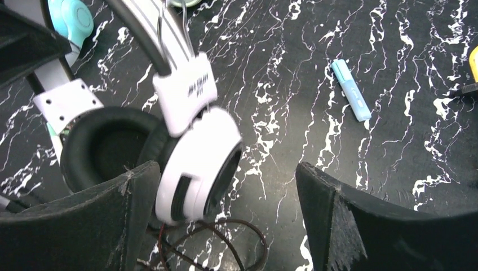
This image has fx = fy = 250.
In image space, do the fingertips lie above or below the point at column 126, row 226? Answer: above
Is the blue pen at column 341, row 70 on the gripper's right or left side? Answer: right
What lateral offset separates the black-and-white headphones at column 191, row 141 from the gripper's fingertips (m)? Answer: 0.020 m to the left
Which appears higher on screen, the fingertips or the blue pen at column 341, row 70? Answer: the blue pen at column 341, row 70
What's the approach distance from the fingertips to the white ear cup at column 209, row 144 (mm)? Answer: 10 mm
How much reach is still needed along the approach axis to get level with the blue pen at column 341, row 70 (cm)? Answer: 27.9 cm
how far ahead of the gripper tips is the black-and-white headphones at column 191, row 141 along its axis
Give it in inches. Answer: 0.4 in
